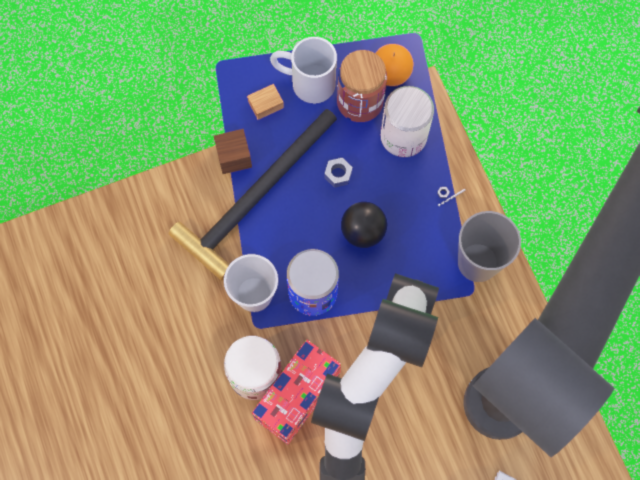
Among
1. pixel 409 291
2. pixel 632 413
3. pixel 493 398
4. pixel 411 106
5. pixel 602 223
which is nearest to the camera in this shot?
pixel 493 398

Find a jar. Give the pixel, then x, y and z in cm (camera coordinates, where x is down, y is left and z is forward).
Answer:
(361, 86), at (-23.0, -6.2, 154.4)

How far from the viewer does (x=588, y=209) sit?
2287mm

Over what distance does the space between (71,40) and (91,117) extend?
0.204 m

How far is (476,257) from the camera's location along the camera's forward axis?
158.2 cm

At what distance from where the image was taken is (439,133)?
164.7 centimetres

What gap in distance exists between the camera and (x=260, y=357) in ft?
4.726

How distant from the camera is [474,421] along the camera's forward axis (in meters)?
1.481

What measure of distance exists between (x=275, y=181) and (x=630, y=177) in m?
0.690

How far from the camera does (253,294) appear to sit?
156.3 centimetres

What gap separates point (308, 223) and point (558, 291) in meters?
0.721

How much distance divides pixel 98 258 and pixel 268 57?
0.428m

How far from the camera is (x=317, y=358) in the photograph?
4.781ft

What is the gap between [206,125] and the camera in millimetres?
2344

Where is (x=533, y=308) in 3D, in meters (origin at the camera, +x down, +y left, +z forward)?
(0.104, -0.324, 1.564)

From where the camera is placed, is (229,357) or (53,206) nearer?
(229,357)

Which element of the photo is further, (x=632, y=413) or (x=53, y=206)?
(x=632, y=413)

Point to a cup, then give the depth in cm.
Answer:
(251, 282), 156.9 cm

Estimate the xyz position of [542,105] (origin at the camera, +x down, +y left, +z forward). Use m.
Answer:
(-0.308, -0.510, 2.362)
